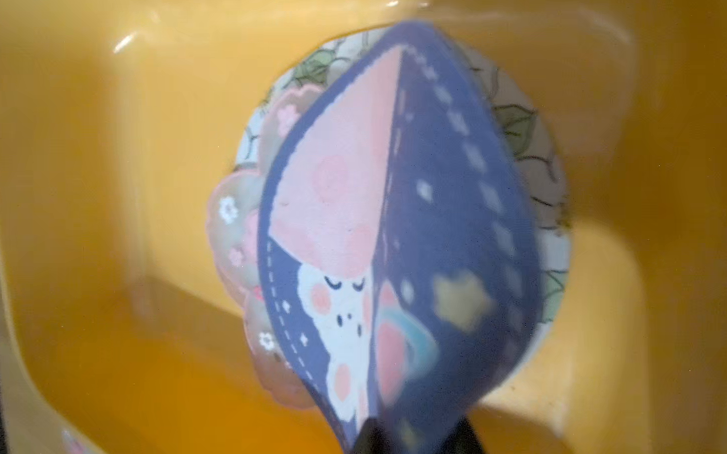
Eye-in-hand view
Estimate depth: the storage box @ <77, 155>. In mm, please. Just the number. 247
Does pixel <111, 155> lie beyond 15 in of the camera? nope
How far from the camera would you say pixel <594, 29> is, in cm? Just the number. 11.6
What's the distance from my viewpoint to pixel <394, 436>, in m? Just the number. 0.082
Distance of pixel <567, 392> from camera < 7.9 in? yep
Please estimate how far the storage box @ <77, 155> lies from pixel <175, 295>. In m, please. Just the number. 0.105
